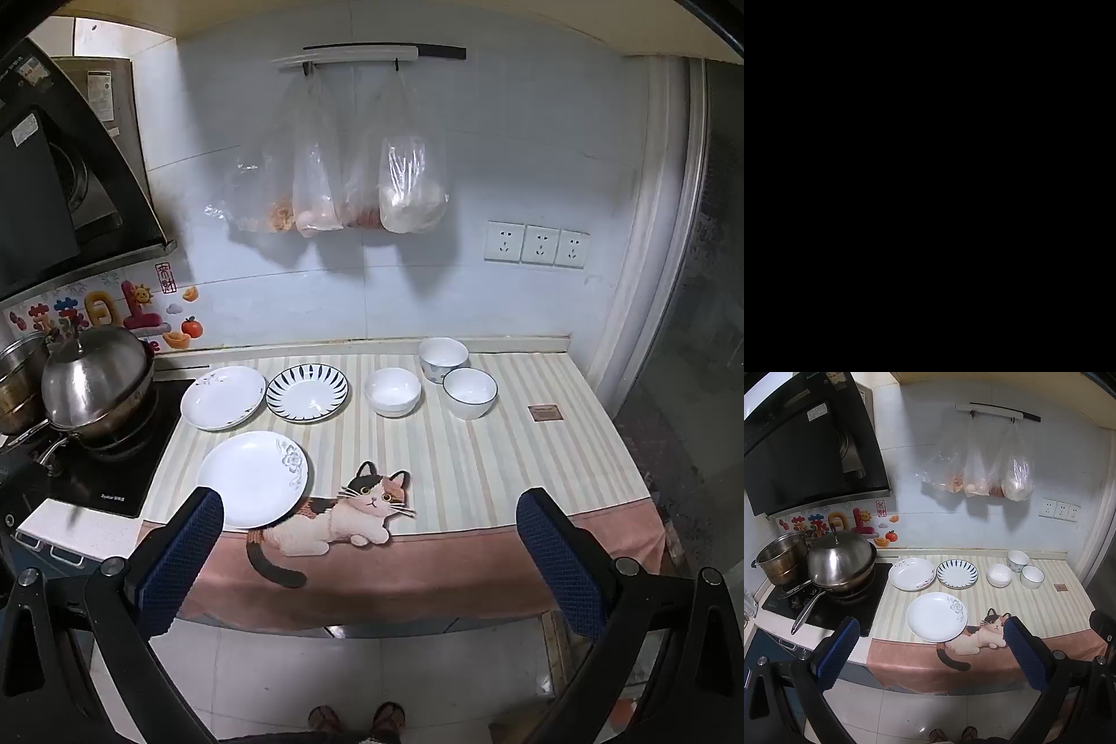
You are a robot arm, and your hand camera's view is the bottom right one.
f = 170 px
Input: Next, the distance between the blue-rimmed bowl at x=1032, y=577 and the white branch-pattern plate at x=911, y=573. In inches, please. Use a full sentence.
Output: Between the blue-rimmed bowl at x=1032, y=577 and the white branch-pattern plate at x=911, y=573, the distance is 23 inches.
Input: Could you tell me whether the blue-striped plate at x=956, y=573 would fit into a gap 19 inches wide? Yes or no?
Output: yes
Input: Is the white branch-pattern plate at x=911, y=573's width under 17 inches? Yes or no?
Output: yes
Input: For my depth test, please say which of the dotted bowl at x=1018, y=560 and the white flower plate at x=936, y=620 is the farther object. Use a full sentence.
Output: Out of the dotted bowl at x=1018, y=560 and the white flower plate at x=936, y=620, the one further from the camera is the dotted bowl.
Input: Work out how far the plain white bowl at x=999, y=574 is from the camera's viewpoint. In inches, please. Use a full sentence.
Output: Seen from the camera, the plain white bowl at x=999, y=574 lies at a depth of 31 inches.
